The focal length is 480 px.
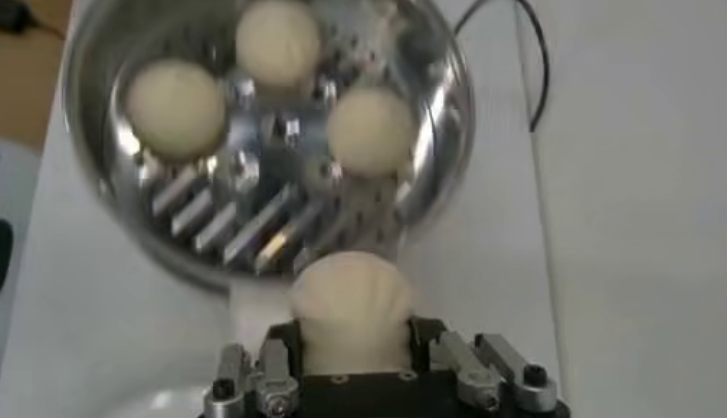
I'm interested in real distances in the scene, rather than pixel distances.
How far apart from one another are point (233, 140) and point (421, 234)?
177 millimetres

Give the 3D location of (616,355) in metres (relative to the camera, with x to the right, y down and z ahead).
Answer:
(0.309, 0.179, 0.594)

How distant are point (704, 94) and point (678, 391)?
448 millimetres

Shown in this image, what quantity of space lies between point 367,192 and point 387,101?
7.7 centimetres

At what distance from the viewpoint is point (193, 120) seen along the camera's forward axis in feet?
1.185

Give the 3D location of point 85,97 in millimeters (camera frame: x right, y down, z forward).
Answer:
(-203, -81, 332)

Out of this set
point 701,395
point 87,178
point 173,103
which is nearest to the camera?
point 87,178

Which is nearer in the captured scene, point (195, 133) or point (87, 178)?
point (87, 178)

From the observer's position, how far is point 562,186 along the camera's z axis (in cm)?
64.1

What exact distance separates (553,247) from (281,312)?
1.373 ft

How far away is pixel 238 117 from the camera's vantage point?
40.4 centimetres

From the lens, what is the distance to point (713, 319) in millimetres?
643

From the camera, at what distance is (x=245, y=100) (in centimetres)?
41.2

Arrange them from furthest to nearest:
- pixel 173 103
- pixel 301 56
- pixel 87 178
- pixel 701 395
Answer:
pixel 701 395
pixel 301 56
pixel 173 103
pixel 87 178

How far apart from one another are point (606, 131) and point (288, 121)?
19.40 inches

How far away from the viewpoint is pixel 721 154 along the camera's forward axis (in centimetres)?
73.0

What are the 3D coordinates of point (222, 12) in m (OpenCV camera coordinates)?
(-0.131, -0.181, 0.433)

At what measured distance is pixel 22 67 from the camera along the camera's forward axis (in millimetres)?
1260

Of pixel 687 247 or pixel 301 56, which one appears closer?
pixel 301 56

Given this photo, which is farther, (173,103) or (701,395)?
(701,395)

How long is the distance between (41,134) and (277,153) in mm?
1140

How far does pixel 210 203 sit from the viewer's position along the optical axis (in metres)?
0.375

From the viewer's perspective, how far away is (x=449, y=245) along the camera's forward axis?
0.588 metres
